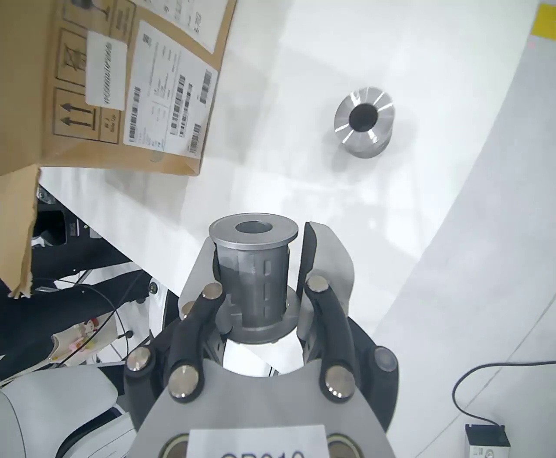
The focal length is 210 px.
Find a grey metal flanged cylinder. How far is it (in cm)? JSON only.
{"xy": [252, 242], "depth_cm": 9.3}
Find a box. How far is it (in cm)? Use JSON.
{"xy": [103, 83], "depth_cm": 16.2}
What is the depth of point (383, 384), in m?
0.06
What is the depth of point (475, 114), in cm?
14.9
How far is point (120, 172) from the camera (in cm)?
37.4
